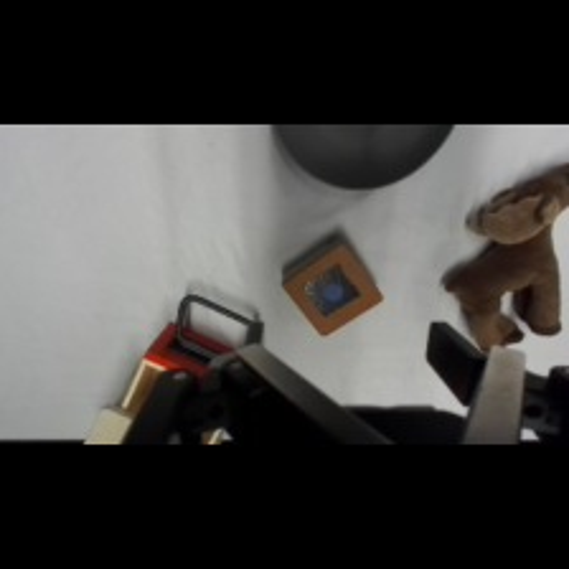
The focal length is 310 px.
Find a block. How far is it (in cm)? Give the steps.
Pixel: (331, 285)
Endpoints: (300, 307), (362, 266)
Apparent span = sqrt((362 - 300)^2 + (307 - 266)^2) = 74 px
True span: about 8.5 cm
Depth = focal length * true span / apparent span = 310 * 8.5 / 74 = 35.6 cm
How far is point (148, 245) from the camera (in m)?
0.376
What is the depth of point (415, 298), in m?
0.391
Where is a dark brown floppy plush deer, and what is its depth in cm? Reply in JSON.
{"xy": [522, 260], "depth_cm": 32.7}
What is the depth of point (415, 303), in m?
0.394
